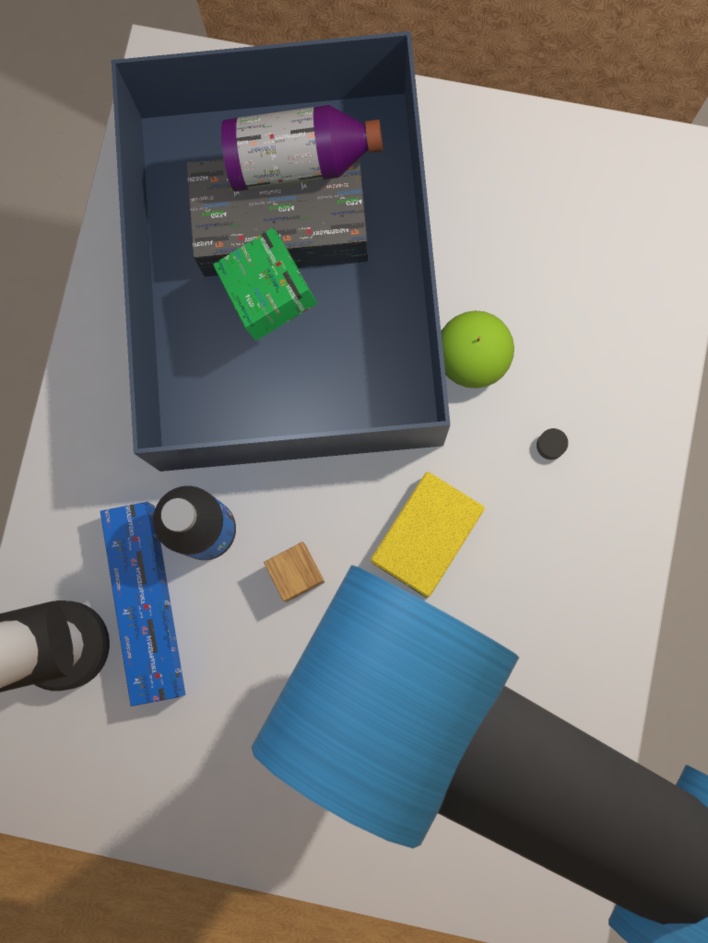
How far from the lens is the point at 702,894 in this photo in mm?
622

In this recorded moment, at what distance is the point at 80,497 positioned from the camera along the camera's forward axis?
1121 mm

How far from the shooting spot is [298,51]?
1068 millimetres

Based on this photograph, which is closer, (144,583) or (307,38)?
(144,583)

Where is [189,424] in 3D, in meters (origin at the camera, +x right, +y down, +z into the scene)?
(-0.174, -0.050, 1.126)

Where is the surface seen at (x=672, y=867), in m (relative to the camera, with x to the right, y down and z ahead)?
(0.183, 0.229, 0.612)

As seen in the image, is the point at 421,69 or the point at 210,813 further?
the point at 421,69

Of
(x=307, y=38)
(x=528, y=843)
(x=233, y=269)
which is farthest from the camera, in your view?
(x=307, y=38)

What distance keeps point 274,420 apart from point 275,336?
91 mm

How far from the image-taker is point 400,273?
3.749 ft

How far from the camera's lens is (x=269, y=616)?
1.097 meters

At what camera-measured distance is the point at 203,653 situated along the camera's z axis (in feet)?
3.589

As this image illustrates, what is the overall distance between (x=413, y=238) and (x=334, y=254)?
9.5 centimetres

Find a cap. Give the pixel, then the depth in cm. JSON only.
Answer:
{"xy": [552, 444], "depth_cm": 109.6}

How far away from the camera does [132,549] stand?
3.525 ft

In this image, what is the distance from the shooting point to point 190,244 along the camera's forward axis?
45.44 inches

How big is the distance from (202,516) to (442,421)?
250mm

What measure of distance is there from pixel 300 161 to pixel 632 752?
67.1cm
